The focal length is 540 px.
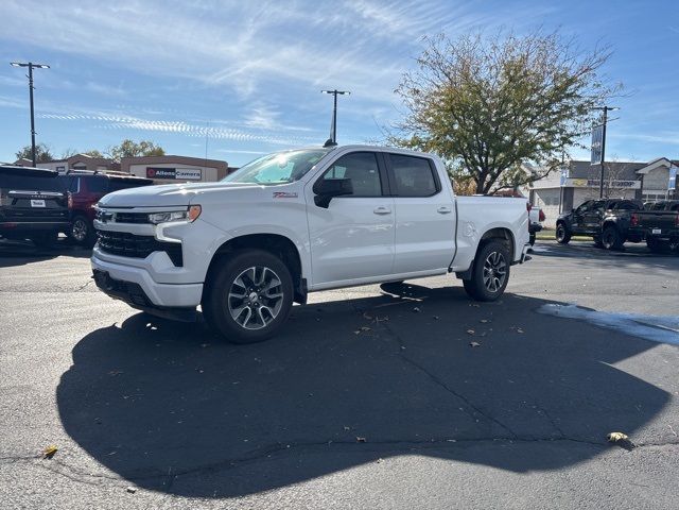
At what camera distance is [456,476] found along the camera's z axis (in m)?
3.13

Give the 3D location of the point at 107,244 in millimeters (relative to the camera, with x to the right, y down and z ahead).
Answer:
(-2402, -104, 5609)

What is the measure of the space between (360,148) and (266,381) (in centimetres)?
310

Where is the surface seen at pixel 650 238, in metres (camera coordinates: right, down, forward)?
(10.69, -0.56, 18.59)

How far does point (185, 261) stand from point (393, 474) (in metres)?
2.77

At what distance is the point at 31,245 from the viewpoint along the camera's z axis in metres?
15.5

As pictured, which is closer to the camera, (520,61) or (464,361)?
(464,361)

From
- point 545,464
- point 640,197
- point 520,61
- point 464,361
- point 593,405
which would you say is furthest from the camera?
point 640,197

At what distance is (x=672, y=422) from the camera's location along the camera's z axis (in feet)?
13.1

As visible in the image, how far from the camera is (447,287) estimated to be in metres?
9.50

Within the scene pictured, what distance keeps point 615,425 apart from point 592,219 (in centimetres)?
1871

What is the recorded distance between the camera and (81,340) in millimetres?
5523

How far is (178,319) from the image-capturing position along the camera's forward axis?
5.12 m

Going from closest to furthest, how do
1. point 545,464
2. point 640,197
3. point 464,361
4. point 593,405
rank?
point 545,464 → point 593,405 → point 464,361 → point 640,197

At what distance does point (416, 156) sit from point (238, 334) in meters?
3.40

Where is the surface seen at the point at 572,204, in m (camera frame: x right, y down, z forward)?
(19.38, -4.19, 45.06)

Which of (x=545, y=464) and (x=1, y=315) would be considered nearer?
(x=545, y=464)

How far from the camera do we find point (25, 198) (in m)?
12.7

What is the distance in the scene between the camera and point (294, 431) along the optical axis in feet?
11.9

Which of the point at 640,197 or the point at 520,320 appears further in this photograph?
the point at 640,197

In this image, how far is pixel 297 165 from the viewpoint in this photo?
6.17 metres

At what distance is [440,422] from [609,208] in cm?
1897

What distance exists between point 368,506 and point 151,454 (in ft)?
4.50
